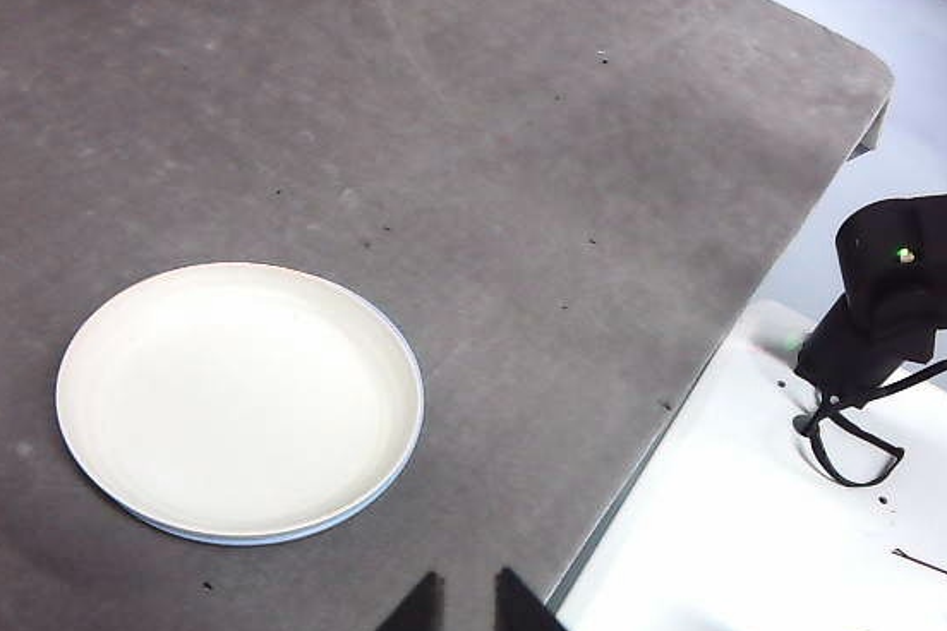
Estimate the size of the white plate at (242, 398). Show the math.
True span ≈ 20.9 cm
Edge pixels: (57, 403), (422, 403)
Apparent span = 422 - 57 = 365 px
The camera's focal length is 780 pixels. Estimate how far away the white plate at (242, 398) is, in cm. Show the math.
Depth = focal length * true span / apparent span = 780 * 20.9 / 365 = 44.7 cm
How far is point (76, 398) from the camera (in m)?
0.450
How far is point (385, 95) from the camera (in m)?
0.691
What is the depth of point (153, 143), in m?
0.603
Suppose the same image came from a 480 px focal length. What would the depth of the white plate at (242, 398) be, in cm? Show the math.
Depth = focal length * true span / apparent span = 480 * 20.9 / 365 = 27.5 cm
